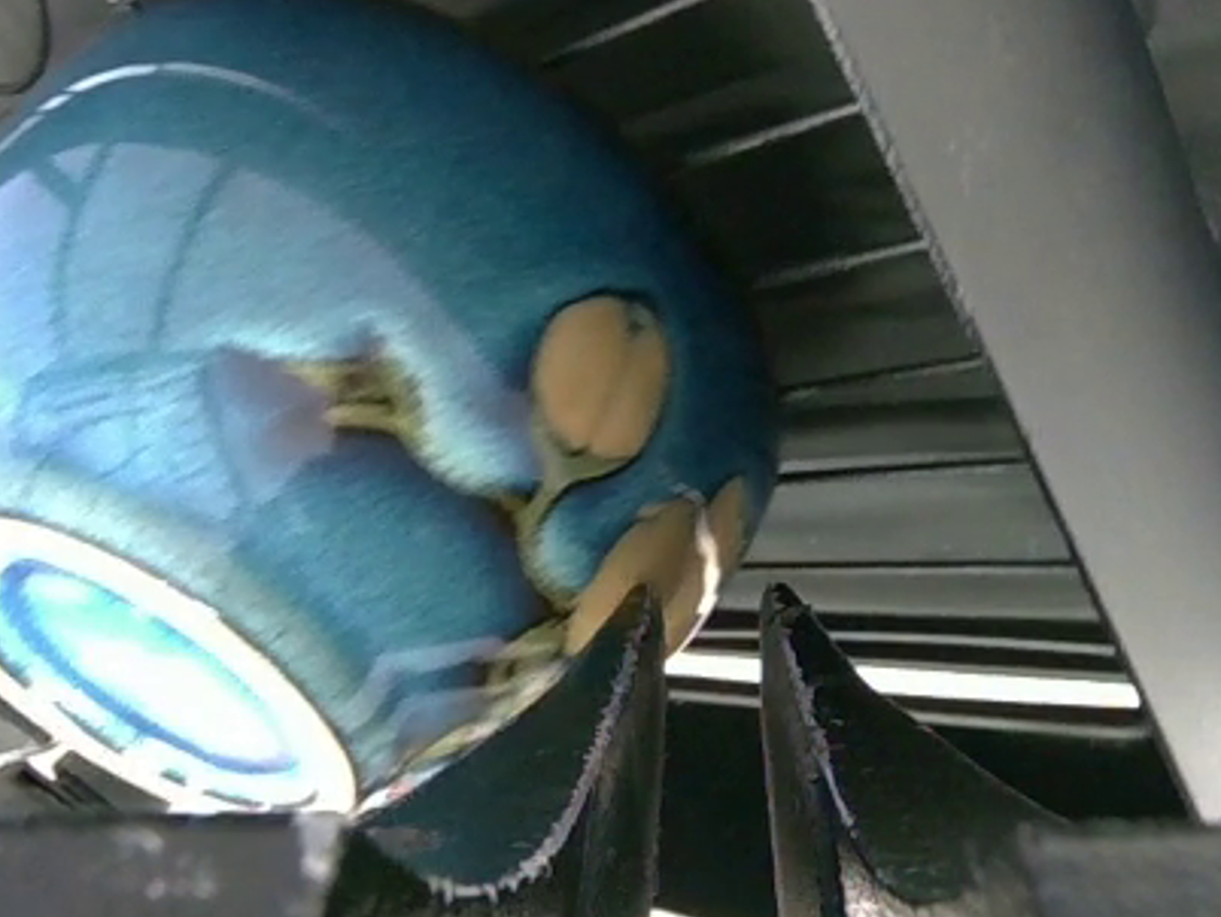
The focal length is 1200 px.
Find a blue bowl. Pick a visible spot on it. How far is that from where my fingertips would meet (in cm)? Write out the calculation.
Where the fingertips would meet: at (714, 573), depth ≈ 14.9 cm
Blue bowl: at (326, 371), depth ≈ 12.1 cm
Ahead = object depth − fingertip depth = 12.1 − 14.9 = -2.8 cm
Right of the fingertips ≈ -3.9 cm
Down from the fingertips ≈ -2.4 cm
Total distance = √(ahead² + right² + down²) = √((-2.8)² + (-3.9)² + (-2.4)²) = 5.4 cm
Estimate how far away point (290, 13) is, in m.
0.134
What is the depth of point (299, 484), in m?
0.120
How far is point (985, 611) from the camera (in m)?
0.215
